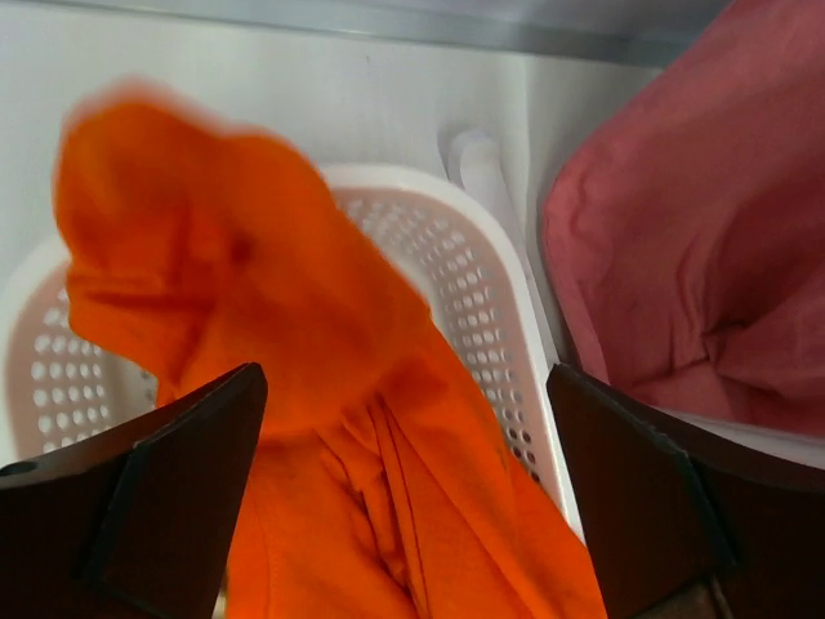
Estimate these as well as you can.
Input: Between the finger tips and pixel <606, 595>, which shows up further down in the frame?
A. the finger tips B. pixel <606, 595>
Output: B. pixel <606, 595>
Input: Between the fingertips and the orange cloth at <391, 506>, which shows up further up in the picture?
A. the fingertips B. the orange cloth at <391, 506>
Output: A. the fingertips
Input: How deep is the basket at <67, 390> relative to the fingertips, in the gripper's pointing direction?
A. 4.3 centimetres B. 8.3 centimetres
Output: A. 4.3 centimetres
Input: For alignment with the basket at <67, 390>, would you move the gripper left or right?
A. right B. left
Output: B. left
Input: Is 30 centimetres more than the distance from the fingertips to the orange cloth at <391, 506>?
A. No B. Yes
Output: B. Yes
